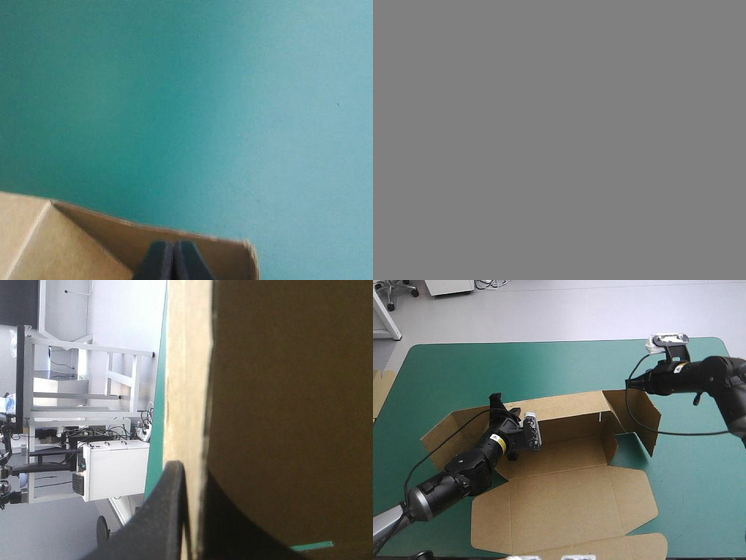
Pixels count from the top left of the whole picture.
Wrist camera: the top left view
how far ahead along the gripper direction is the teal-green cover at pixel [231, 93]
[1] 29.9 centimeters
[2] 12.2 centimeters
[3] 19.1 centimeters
1

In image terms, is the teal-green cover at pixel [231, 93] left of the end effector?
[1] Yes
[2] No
2

